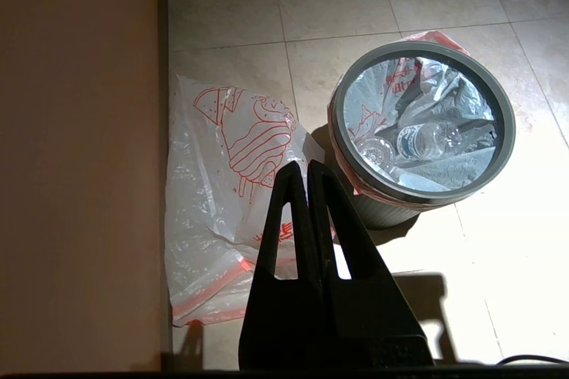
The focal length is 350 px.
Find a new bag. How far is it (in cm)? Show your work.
Location: (219, 168)
Endpoints: (238, 318), (247, 90)
Span in the image = √((247 - 238)² + (318 - 90)²) = 228 px
Physical span ≈ 41.4 cm
Distance = focal length × physical span / span in the image = 350 × 41.4 / 228 = 63.6 cm
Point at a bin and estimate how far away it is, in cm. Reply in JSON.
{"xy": [508, 135], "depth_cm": 49.3}
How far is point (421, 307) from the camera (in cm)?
69.6
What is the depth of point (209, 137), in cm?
66.9
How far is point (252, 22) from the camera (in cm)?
94.9
